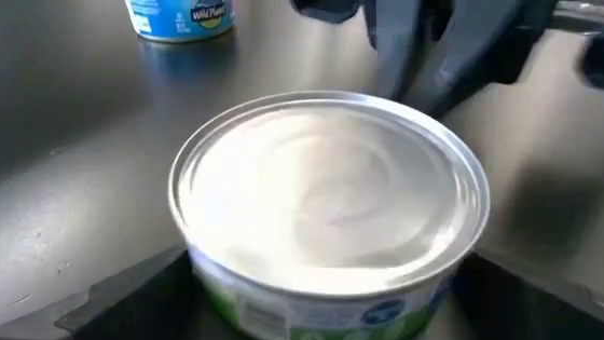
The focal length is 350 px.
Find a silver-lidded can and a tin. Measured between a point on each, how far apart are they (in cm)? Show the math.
Silver-lidded can: pixel (330, 198), depth ≈ 8.7 cm
Tin: pixel (169, 21), depth ≈ 24.6 cm
Offset in the image plane ≈ 15.9 cm
Depth offset = 24.6 - 8.7 = 15.9 cm
Total distance = sqrt(offset in the image plane^2 + depth offset^2) = sqrt(15.9^2 + 15.9^2) = 22.5 cm
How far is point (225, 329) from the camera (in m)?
0.099
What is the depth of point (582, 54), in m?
0.149
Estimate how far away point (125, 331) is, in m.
0.069
